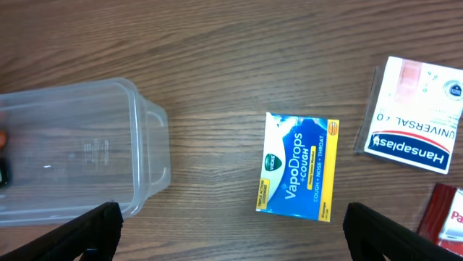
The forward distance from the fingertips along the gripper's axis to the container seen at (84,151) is 8.6 in.
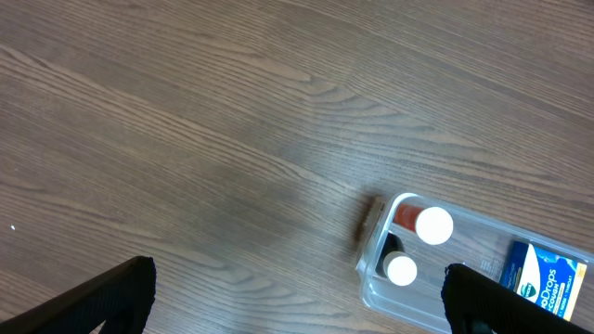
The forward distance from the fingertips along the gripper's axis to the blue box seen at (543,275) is 8.1 in.
